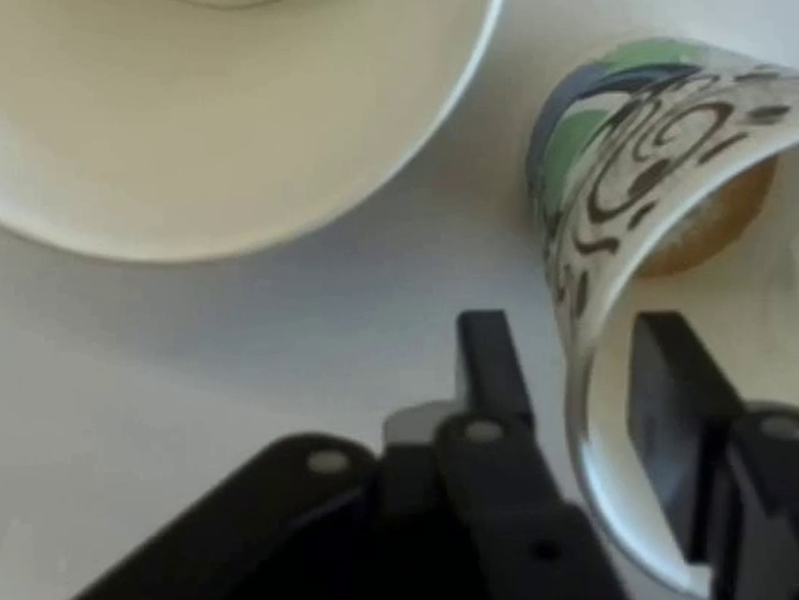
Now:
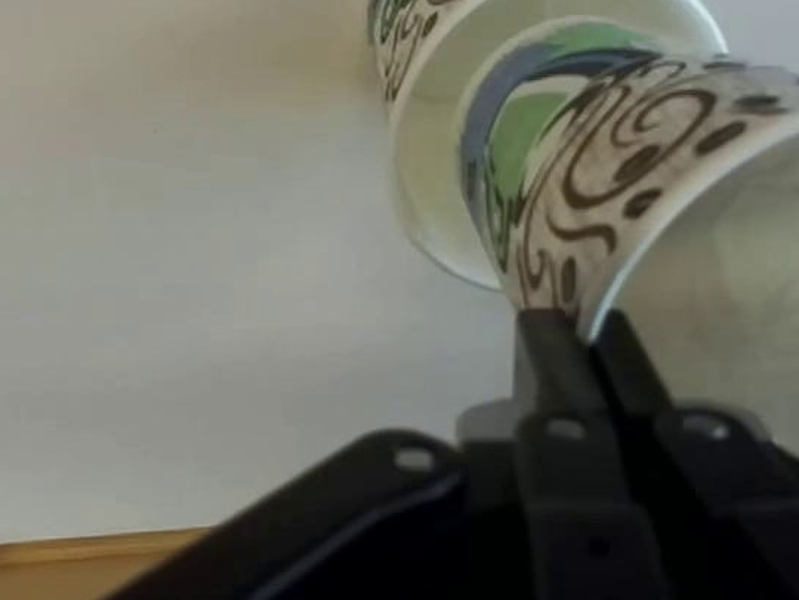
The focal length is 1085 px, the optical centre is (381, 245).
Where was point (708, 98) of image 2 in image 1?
moved
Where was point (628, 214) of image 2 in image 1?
moved
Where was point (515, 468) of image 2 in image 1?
on the gripper
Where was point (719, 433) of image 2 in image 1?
on the gripper
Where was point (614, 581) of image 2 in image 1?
on the gripper
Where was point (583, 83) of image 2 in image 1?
moved
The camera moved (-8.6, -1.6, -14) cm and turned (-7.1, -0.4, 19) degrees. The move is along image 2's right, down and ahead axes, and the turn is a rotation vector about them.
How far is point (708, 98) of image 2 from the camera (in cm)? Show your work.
Match in image 1: it moved, so can't triangulate
Depth ≈ 17.1 cm
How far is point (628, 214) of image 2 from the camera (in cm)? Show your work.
Match in image 1: it moved, so can't triangulate
Depth ≈ 16.2 cm
